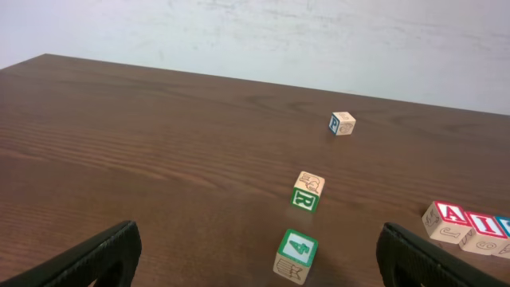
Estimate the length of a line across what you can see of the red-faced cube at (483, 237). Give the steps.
True span ≈ 4.1 cm
Edge pixels: (480, 254), (488, 215)
Span in pixels = sqrt((488 - 480)^2 + (254 - 215)^2) = 40 px
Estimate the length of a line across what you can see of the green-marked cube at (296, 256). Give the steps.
True span ≈ 2.9 cm
Edge pixels: (278, 249), (310, 262)
Span in pixels = sqrt((310 - 278)^2 + (262 - 249)^2) = 35 px
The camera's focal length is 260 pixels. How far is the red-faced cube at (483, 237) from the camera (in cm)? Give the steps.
Depth = focal length * true span / span in pixels = 260 * 4.1 / 40 = 26.6 cm
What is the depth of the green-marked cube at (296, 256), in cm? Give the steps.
Depth = focal length * true span / span in pixels = 260 * 2.9 / 35 = 21.5 cm
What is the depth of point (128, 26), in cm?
60.2
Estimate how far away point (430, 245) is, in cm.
7.5
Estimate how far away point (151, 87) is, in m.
0.525
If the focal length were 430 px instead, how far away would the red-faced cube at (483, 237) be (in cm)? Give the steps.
Depth = focal length * true span / span in pixels = 430 * 4.1 / 40 = 44.1 cm
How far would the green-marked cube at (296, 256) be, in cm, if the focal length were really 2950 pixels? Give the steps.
Depth = focal length * true span / span in pixels = 2950 * 2.9 / 35 = 244.4 cm
